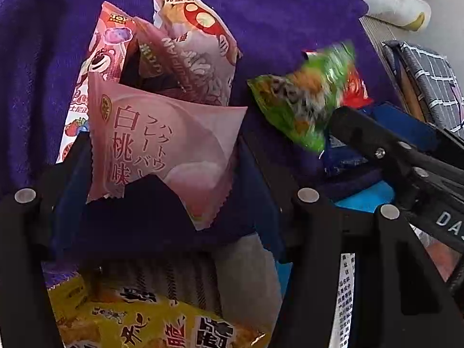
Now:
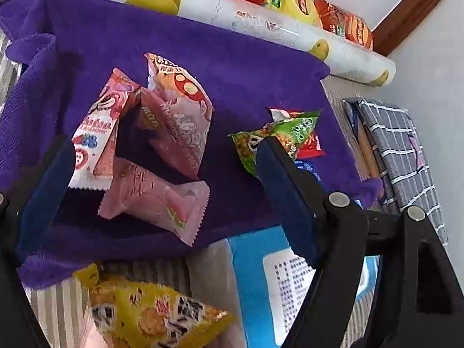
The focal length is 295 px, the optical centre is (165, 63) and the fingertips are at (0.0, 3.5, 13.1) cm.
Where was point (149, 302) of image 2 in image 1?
[154, 332]
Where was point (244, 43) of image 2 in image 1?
out of view
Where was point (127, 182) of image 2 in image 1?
[122, 151]
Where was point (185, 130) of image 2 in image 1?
[199, 74]
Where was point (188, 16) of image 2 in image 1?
out of view
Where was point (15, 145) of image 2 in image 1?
out of view
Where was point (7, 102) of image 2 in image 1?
out of view
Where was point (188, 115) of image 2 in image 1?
[202, 54]
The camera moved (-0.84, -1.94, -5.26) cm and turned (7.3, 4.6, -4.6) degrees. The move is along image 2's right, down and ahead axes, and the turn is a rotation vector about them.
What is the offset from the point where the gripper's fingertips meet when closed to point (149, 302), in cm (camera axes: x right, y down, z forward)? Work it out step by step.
Same point in image 1: (154, 332)
Lens distortion: too large to triangulate
Depth ≈ 10.5 cm
Right of the camera ≈ -0.8 cm
Down from the camera ≈ 11.3 cm
Offset = (right, down, depth) - fingertips = (-0.8, 11.3, 10.5) - (0.0, 3.5, 13.1) = (-0.8, 7.8, -2.6) cm
Between the fingers? no
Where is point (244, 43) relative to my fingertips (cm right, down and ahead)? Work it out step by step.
Same point in image 1: out of view, so can't triangulate
Depth ≈ 32.4 cm
Right of the camera ≈ 8.9 cm
Down from the camera ≈ -2.3 cm
Offset = (right, down, depth) - fingertips = (8.9, -2.3, 32.4) - (0.0, 3.5, 13.1) = (8.9, -5.8, 19.3) cm
Between the fingers? no
